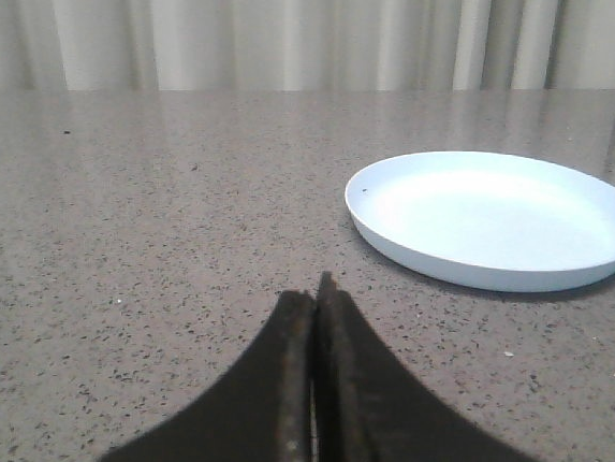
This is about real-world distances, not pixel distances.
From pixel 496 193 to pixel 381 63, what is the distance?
390mm

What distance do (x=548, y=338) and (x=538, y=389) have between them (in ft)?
0.120

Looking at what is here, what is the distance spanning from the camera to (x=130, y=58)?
741 mm

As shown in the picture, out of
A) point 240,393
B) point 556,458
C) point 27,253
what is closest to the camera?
point 240,393

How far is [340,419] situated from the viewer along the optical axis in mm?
80

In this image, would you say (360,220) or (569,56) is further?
(569,56)

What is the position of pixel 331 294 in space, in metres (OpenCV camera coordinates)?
(0.005, 0.014, 0.117)

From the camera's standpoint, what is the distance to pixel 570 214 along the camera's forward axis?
0.364 metres

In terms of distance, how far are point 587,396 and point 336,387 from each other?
0.173 metres

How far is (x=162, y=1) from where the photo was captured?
27.04 inches

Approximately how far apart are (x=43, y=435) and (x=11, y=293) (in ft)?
0.364

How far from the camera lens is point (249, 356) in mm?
89

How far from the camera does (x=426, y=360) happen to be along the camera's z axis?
235 millimetres

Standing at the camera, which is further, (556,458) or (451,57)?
(451,57)

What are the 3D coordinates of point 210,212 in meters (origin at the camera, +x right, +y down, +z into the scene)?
(-0.068, -0.013, 0.373)

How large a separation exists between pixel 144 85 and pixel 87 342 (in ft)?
1.921

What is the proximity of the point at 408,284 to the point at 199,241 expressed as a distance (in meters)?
0.134

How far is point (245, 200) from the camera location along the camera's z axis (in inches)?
15.43

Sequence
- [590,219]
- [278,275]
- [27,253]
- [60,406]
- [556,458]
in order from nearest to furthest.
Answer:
[556,458], [60,406], [278,275], [27,253], [590,219]

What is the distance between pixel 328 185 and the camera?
1.370 feet

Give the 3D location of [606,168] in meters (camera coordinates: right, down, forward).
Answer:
(0.259, -0.054, 0.452)

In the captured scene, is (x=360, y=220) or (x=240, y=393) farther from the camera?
(x=360, y=220)

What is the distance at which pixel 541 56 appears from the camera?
2.388ft
